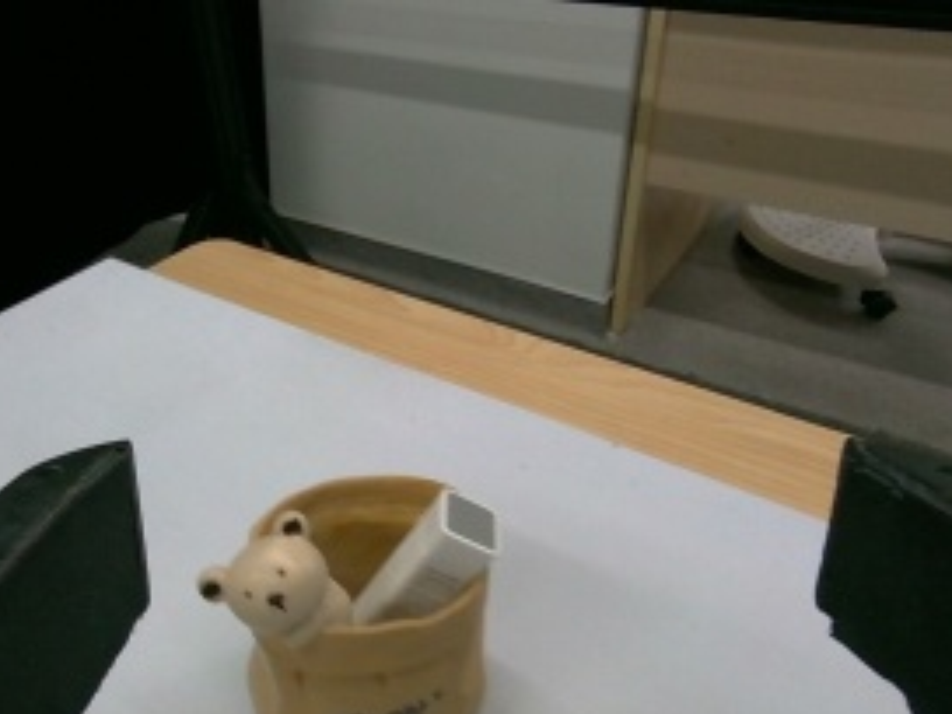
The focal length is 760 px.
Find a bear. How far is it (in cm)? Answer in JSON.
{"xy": [278, 589], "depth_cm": 19.8}
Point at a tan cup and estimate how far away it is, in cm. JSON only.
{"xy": [369, 698], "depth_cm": 22.9}
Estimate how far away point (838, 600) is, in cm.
8.8
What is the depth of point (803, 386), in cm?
141.6
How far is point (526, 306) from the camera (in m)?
1.615
